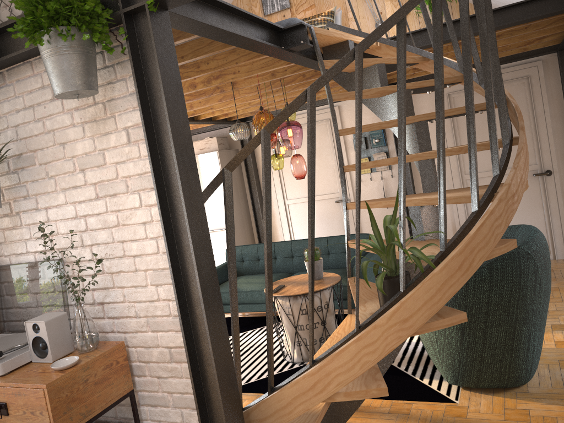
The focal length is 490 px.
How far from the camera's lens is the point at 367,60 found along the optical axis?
3.30 m

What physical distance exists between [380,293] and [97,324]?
1.36 meters

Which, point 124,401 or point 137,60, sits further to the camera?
point 124,401

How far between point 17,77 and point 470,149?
7.17ft

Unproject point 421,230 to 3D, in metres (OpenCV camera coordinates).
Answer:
(0.75, 0.21, 2.61)

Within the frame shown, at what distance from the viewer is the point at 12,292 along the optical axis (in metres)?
2.57

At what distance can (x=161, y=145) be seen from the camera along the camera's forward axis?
6.65ft

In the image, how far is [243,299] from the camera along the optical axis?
17.0ft

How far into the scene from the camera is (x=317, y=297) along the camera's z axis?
3.92 metres

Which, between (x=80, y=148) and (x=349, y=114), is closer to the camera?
(x=80, y=148)

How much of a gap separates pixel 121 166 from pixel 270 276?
83 cm

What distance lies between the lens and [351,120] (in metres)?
6.57

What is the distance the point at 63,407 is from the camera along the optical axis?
1.93 meters

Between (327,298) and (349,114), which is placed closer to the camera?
(327,298)

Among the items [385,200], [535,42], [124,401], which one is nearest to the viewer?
[124,401]

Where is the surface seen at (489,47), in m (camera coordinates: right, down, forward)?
(1.08, -0.74, 2.53)

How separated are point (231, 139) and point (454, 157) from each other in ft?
10.5

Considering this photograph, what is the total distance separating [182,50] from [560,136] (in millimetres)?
4572

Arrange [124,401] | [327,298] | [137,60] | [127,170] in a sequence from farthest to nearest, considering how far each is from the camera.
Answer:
[327,298] → [124,401] → [127,170] → [137,60]

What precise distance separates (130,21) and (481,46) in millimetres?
1632

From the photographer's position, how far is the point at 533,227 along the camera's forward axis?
3.16 meters

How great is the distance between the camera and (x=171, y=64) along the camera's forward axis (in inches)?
78.4

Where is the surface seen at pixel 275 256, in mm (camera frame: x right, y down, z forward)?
(-80, 765, 5639)
